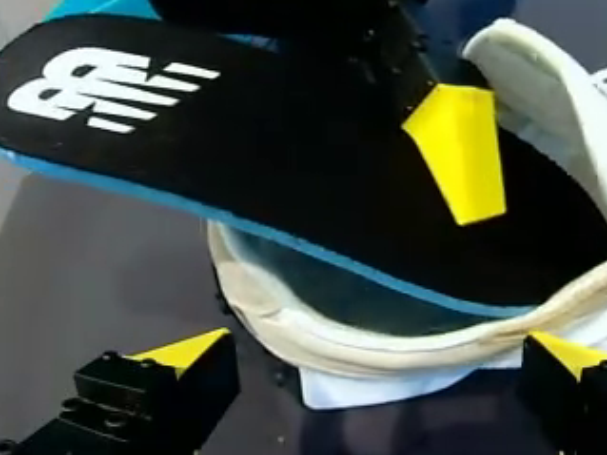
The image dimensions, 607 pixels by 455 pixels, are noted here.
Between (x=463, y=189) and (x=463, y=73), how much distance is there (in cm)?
3.7

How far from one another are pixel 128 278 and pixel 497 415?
0.264 metres

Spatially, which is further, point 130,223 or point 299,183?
point 130,223

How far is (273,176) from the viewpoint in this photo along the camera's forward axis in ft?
0.299

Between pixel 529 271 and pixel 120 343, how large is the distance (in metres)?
0.262

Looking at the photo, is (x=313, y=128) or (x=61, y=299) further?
(x=61, y=299)

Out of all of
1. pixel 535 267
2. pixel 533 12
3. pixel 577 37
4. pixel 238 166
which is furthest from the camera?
pixel 533 12

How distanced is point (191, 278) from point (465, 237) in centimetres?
20.9

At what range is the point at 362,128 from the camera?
0.110 meters

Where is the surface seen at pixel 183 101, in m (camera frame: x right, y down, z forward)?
(-0.031, -0.030, 0.094)

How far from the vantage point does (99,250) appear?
1.058 ft

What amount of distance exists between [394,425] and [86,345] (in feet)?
0.758

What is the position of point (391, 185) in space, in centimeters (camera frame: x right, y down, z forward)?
(2.3, -1.1, 10.3)

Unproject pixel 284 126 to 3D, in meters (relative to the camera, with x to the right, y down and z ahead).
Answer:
(-0.005, -0.025, 0.100)

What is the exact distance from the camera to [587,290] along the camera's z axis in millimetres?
100

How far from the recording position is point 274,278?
12.5 cm

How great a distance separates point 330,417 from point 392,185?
0.140 meters

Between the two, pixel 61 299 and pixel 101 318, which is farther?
pixel 61 299

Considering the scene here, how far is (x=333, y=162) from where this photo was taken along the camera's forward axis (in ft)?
0.327

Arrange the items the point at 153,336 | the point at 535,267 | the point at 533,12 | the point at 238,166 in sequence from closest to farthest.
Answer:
1. the point at 238,166
2. the point at 535,267
3. the point at 153,336
4. the point at 533,12

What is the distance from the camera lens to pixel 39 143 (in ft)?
0.253

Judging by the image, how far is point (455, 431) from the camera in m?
0.166

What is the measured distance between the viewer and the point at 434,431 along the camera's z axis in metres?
0.170
